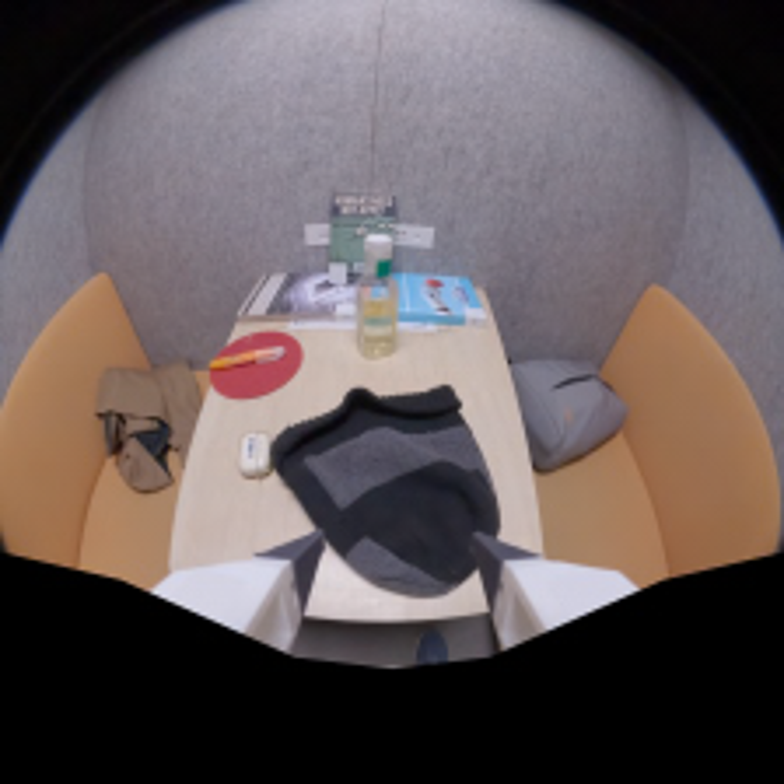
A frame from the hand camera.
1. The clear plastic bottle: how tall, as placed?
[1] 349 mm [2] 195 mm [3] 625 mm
2
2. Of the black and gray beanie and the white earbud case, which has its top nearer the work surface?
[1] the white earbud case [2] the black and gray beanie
1
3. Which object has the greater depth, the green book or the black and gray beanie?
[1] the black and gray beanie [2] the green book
2
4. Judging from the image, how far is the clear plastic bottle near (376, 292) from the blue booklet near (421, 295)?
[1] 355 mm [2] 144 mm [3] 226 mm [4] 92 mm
3
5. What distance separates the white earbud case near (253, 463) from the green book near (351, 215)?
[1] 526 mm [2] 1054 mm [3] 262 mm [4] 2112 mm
1
